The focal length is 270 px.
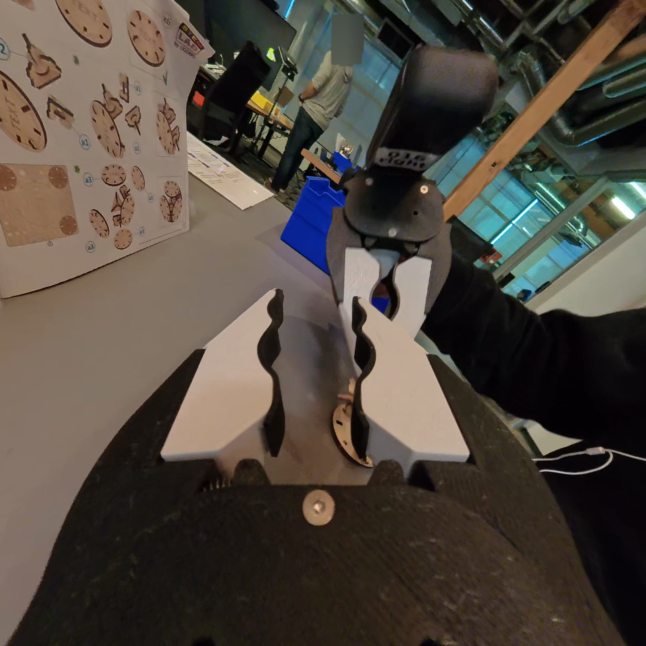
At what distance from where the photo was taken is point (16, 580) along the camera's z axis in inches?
3.35

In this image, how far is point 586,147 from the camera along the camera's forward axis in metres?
3.29

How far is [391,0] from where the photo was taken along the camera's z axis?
146.41 inches

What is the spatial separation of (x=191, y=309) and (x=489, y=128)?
231.55 inches

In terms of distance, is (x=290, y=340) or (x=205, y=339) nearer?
(x=205, y=339)

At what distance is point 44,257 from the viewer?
5.89 inches

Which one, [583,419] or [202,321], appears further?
[583,419]

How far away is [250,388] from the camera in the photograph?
79 mm

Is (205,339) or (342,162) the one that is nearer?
(205,339)

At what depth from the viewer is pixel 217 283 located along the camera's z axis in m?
0.26

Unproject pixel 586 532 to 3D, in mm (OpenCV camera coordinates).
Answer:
(258, 205, 264)

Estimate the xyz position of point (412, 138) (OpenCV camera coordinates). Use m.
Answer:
(0.049, -0.101, 0.149)

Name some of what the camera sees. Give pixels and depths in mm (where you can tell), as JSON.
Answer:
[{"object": "wooden assembly", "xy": [344, 426]}, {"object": "blue bin", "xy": [307, 223], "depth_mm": 422}, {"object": "grey tabletop", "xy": [105, 349], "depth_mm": 152}, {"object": "big printed instruction sheet", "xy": [87, 140], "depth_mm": 157}]

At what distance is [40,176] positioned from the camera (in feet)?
0.45

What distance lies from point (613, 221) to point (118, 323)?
486.1cm

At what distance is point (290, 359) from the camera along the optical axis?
244 millimetres

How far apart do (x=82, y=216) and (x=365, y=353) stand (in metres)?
0.19

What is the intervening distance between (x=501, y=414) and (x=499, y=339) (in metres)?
2.46
